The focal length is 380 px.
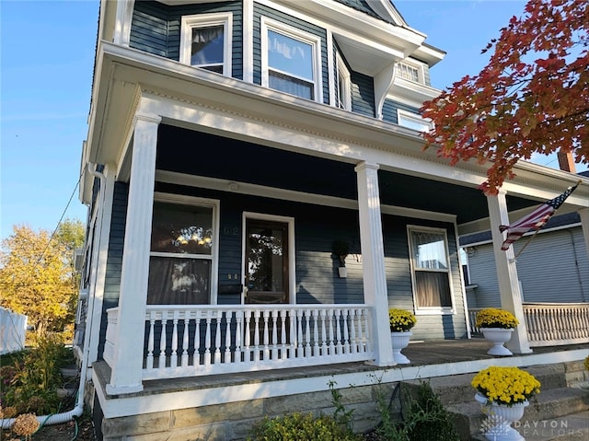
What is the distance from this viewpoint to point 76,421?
433 centimetres

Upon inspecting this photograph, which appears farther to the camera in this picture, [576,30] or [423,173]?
[423,173]

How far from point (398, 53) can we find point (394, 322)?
551cm

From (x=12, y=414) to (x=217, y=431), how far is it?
6.74 feet

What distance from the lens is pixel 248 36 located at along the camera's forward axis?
5895 millimetres

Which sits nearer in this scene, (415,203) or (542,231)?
(415,203)

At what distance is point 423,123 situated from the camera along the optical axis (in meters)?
8.82

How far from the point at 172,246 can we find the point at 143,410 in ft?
8.95

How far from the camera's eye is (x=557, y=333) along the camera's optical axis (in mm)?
5996

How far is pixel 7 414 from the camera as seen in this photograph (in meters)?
3.56

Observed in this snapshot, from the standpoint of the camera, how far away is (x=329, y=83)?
653 centimetres

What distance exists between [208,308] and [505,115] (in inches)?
130

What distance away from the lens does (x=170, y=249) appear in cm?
530

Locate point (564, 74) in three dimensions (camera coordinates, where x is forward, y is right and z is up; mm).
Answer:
(3307, 2377, 1288)

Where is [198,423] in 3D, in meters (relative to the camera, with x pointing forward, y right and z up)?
(3.08, -0.79, -1.66)

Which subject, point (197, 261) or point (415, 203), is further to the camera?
point (415, 203)

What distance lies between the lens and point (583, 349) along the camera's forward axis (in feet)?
18.6

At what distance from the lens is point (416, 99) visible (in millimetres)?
8805

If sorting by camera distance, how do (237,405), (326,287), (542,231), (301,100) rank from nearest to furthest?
1. (237,405)
2. (301,100)
3. (326,287)
4. (542,231)

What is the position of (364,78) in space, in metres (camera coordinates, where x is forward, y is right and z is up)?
(7.83, 1.47, 2.95)

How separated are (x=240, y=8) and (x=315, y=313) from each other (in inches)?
195

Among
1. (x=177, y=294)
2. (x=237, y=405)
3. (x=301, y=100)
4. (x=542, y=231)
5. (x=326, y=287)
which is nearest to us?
(x=237, y=405)

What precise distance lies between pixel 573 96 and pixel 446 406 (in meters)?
3.13
